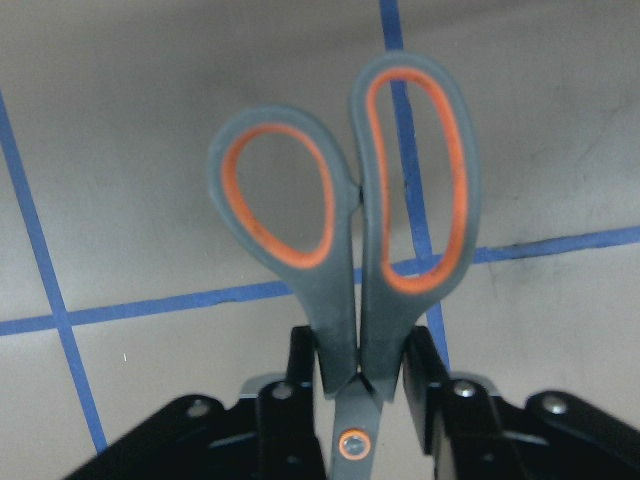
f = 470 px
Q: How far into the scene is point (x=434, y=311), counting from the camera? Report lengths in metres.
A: 0.288 m
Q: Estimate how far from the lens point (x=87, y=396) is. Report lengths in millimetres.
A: 315 mm
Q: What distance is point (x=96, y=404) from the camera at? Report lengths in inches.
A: 12.4 in
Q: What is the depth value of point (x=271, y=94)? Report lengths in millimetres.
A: 269 mm
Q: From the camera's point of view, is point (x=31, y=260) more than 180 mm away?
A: yes
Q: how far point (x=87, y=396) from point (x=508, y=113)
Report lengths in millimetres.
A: 322 mm
